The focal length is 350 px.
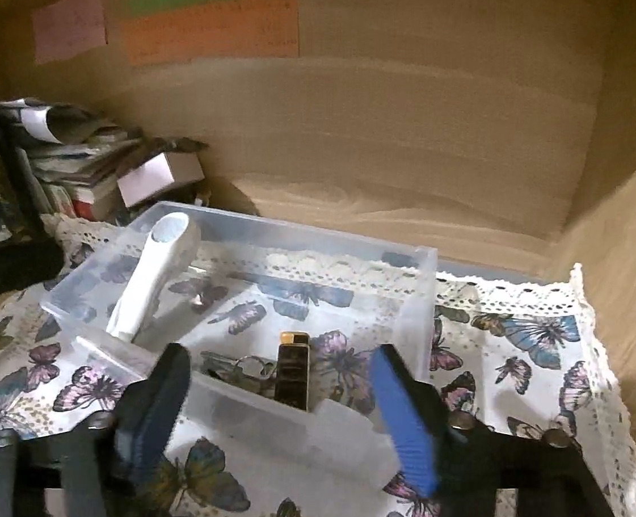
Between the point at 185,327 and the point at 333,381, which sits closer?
the point at 333,381

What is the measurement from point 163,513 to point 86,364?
144 mm

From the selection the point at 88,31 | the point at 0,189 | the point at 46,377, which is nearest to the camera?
the point at 46,377

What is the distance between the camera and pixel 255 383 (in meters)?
0.243

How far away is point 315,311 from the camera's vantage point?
306 millimetres

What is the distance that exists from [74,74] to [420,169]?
451mm

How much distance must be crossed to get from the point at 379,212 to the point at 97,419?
353 millimetres

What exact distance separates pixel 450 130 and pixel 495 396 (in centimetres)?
24.7

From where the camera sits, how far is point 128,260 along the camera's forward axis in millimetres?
277

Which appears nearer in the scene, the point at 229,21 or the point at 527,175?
the point at 229,21

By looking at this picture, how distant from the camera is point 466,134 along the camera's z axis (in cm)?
31.4

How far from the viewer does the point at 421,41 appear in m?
0.271

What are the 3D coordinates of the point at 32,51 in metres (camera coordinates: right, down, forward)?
(-0.400, -0.307, 0.309)

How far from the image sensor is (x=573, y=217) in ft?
1.021

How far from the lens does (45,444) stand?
58 mm

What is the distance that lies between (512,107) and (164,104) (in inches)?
14.87

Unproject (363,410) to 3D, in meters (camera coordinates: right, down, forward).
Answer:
(0.034, 0.106, 0.230)

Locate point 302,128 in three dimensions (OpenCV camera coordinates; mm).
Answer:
(-14, -135, 347)

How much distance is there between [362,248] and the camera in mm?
284

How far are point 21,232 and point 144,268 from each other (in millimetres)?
181

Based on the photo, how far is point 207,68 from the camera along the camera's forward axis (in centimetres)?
32.1

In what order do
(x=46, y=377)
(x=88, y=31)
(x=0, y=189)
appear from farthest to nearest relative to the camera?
(x=88, y=31), (x=0, y=189), (x=46, y=377)
